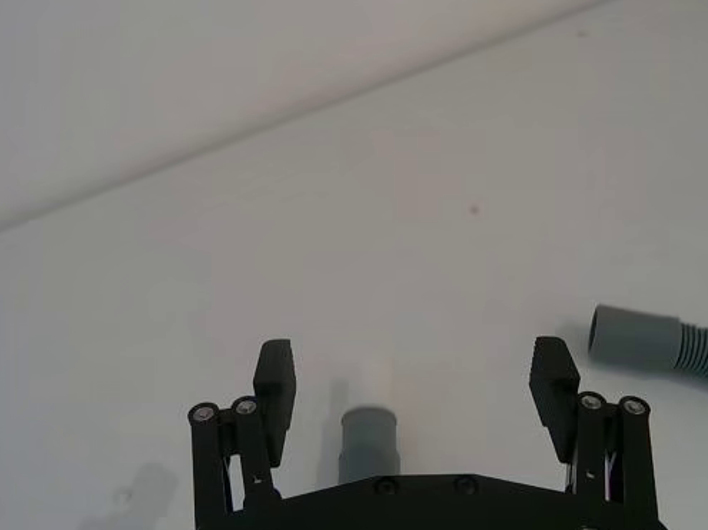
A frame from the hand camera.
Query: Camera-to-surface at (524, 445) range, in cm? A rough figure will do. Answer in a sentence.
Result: The camera sees the surface at (524, 445) at a depth of 28 cm.
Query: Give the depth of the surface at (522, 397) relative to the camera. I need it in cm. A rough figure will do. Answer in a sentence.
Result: The distance between the lens and the surface at (522, 397) is 30 cm.
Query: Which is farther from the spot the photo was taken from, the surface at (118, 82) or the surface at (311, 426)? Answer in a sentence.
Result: Out of the surface at (118, 82) and the surface at (311, 426), the one further from the camera is the surface at (118, 82).
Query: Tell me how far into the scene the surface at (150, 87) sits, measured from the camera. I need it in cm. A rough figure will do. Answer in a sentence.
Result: Along the camera's viewing axis, the surface at (150, 87) is 40 cm out.
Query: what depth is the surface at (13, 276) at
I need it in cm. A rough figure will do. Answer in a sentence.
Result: Along the camera's viewing axis, the surface at (13, 276) is 38 cm out.
